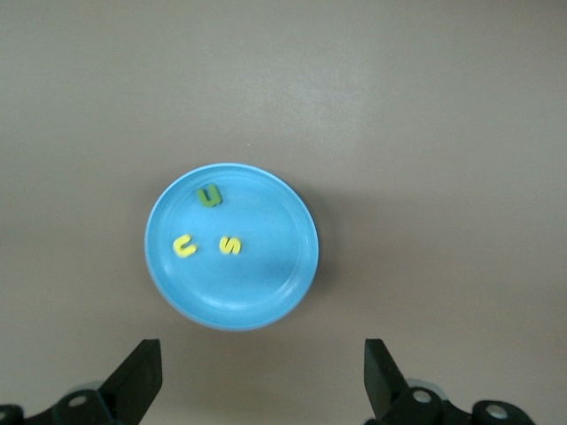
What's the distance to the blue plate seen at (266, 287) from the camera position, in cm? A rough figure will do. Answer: 42
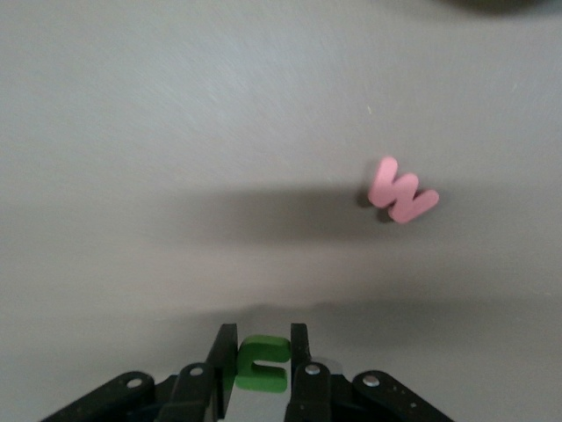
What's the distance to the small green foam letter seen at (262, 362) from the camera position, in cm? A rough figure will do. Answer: 16
